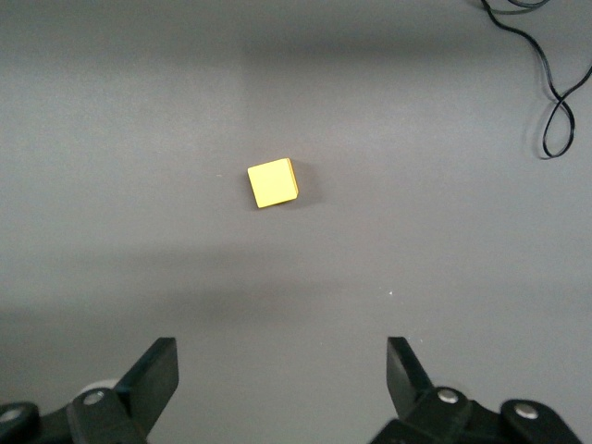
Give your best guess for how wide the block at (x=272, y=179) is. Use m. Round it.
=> 0.05 m.
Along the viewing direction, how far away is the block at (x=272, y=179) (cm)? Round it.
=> 43 cm.
